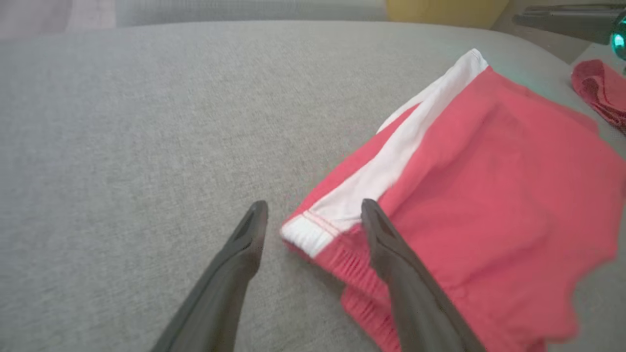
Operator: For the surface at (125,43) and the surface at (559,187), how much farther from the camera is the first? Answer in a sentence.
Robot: Compared with the surface at (559,187), the surface at (125,43) is farther from the lens by 1.7 inches.
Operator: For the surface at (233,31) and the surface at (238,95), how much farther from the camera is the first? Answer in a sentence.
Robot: Compared with the surface at (238,95), the surface at (233,31) is farther from the lens by 2.6 inches.
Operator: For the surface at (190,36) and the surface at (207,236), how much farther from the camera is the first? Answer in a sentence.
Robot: Compared with the surface at (207,236), the surface at (190,36) is farther from the lens by 4.3 inches.
